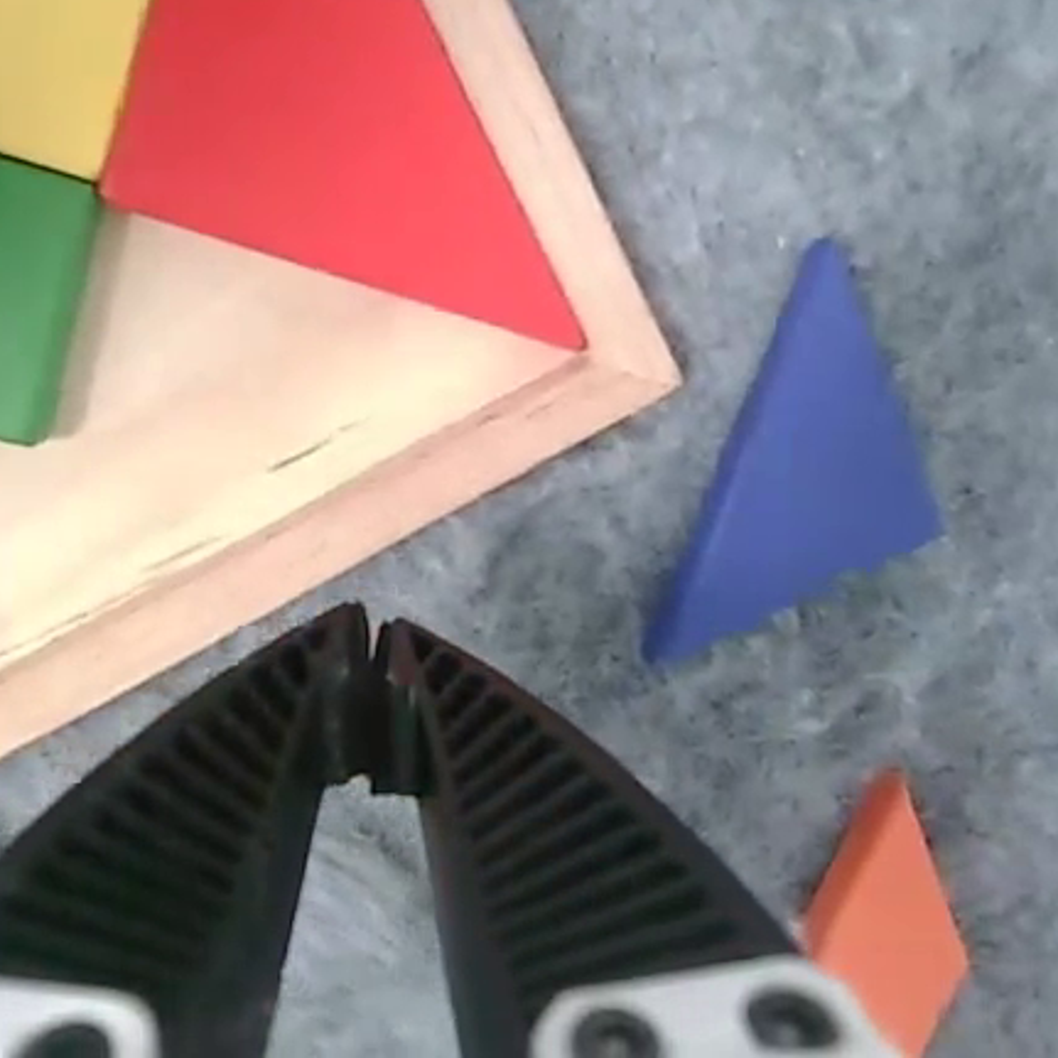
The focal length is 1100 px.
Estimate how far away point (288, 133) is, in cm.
14.6
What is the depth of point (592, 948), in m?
0.082
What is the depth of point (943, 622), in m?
0.178
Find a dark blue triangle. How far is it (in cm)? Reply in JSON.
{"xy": [818, 494], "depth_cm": 16.5}
